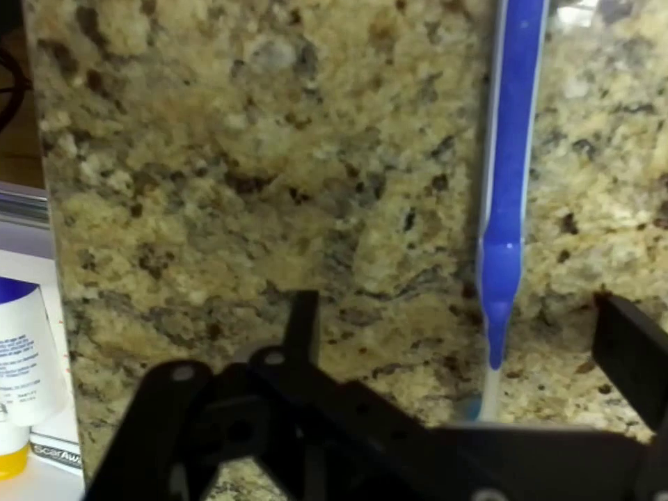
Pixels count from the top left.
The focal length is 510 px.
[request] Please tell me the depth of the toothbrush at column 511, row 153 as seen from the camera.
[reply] 13.3 centimeters
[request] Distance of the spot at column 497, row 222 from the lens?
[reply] 14.1 centimeters
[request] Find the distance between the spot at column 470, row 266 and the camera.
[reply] 15.8 centimeters
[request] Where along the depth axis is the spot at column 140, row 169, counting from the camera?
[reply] 15.4 centimeters
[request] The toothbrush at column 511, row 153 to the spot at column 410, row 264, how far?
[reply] 4.6 centimeters
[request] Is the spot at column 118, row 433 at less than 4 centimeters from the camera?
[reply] nope
